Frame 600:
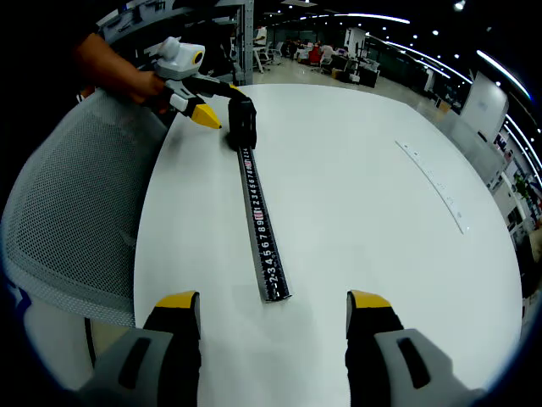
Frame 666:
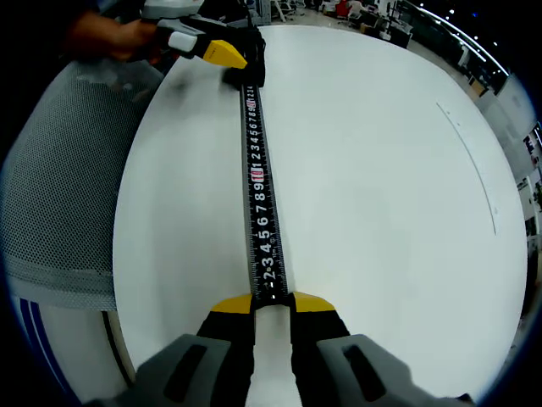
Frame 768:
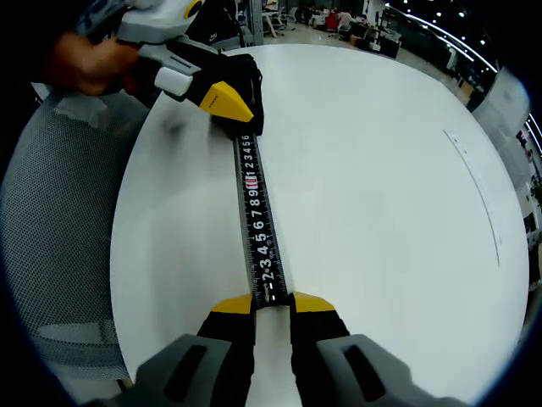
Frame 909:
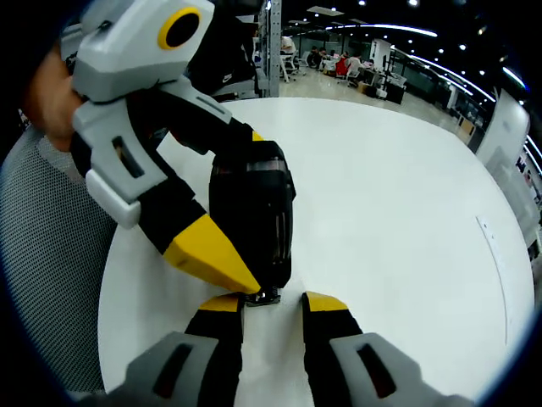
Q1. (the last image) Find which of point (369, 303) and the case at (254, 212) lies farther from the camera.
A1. point (369, 303)

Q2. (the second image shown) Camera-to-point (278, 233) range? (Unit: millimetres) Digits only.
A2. 133

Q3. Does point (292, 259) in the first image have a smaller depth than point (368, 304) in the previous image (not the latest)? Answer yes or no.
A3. No

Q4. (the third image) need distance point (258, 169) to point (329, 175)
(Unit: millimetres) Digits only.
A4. 70

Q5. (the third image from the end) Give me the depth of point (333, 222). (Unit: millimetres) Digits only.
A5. 145

